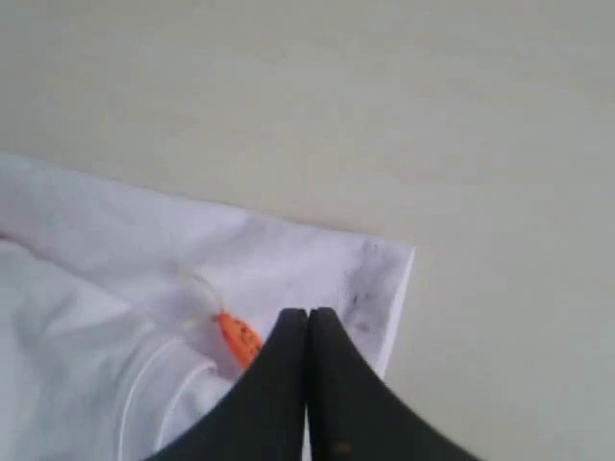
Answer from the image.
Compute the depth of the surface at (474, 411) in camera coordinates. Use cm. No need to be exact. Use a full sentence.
The camera is separated from the surface at (474, 411) by 20 centimetres.
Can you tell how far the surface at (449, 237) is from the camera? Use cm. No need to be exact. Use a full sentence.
In this image, the depth of the surface at (449, 237) is roughly 22 centimetres.
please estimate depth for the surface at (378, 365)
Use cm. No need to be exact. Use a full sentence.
The surface at (378, 365) sits 21 centimetres from the camera.
